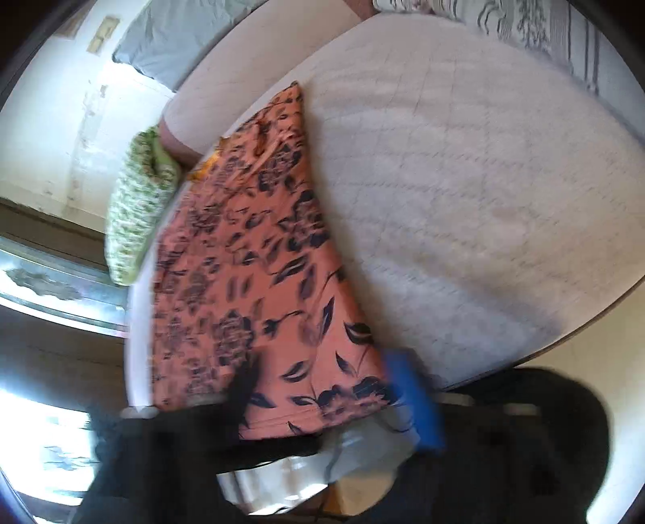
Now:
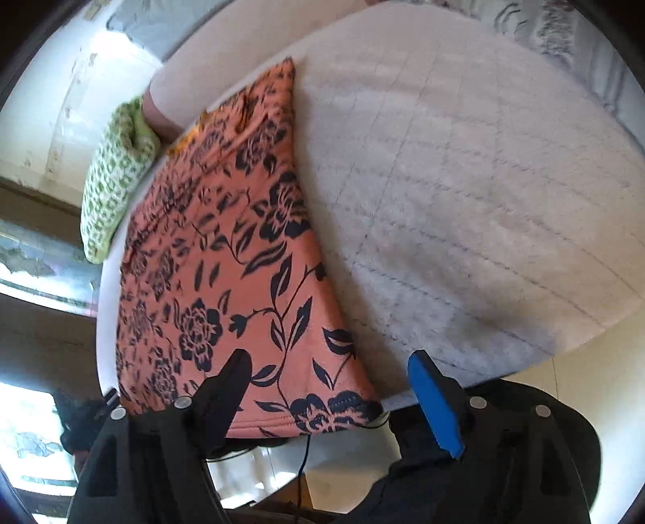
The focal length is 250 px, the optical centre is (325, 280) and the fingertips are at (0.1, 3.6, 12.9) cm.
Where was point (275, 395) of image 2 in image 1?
[304, 389]
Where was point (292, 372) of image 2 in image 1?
[319, 366]
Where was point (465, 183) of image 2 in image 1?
[460, 184]
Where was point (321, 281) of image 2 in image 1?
[341, 283]
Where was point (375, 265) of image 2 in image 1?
[386, 265]
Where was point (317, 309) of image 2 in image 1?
[338, 307]
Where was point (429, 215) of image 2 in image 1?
[431, 216]
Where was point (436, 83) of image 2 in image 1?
[429, 94]
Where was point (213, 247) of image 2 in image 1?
[243, 262]
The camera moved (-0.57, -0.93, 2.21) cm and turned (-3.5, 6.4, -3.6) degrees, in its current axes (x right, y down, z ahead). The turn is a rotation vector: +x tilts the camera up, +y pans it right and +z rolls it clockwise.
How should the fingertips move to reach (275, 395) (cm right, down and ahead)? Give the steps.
Same point in image 1: (304, 389)
Lens distortion: too large to triangulate
Estimated depth ≈ 15.2 cm
Right of the camera ≈ -3.4 cm
Down from the camera ≈ 7.7 cm
From the fingertips = (right, down, depth) - fingertips = (-3.4, 7.7, 15.2) - (0.1, 3.6, 12.9) = (-3.5, 4.1, 2.3) cm
Between the fingers? no
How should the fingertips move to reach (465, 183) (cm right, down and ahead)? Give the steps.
Same point in image 1: (460, 184)
Lens distortion: significant, but it mostly cancels in the depth
Without the rotation = (460, 184) rotated by (3.5, -6.4, 3.6) degrees = (434, 179)
Disparity in x = 434 - 465 = -31 px
Pixels from centre = 434 - 325 = 109 px
Depth = (focal length × move right - pixels from centre × move ahead) / disparity = (250 × (-0.57) - 109 × 2.21) / (-31) = (-142.5 - 240.89) / (-31) = -383.39 / (-31) = 12.4 cm
Right of the camera ≈ 8.3 cm
Down from the camera ≈ -5.8 cm
From the fingertips = (right, down, depth) - fingertips = (8.3, -5.8, 12.4) - (0.1, 3.6, 12.9) = (8.2, -9.4, -0.5) cm
Between the fingers? no
